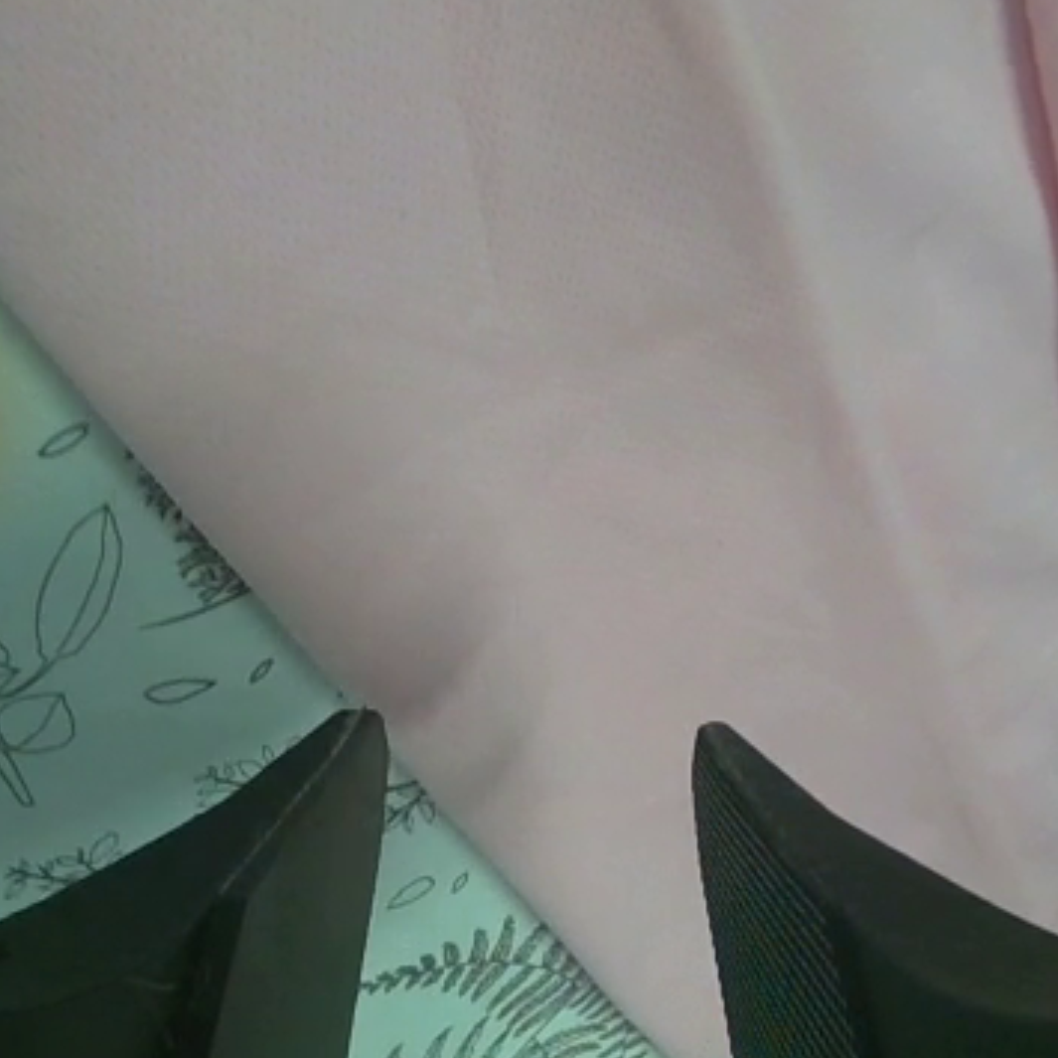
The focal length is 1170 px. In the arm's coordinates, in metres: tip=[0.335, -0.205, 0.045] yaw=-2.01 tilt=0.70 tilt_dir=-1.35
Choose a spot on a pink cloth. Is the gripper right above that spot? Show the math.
Pink cloth: at (797, 308)
Where the gripper would land: (420, 648)
Gap right in the picture ≈ 0.069 m
Gap up in the picture ≈ 0.042 m
Picture right, in the arm's axes = (cos(yaw), sin(yaw)) = (cos(-2.01), sin(-2.01)) = (-0.425, -0.905)
Picture up, in the arm's axes = (-sin(yaw), cos(yaw)) = (0.905, -0.425)
Move = gap right · picture right + gap up · picture up = 0.069 · (-0.425, -0.905) + 0.042 · (0.905, -0.425) = (0.009, -0.080) m
Target = tip + move = (0.335, -0.205) + (0.009, -0.080) = (0.344, -0.285) m
Distance to move = √(0.009² + (-0.080)²) = 0.081 m
Lined up (within 0.02 m)? 0.081 ≥ 0.02, so no
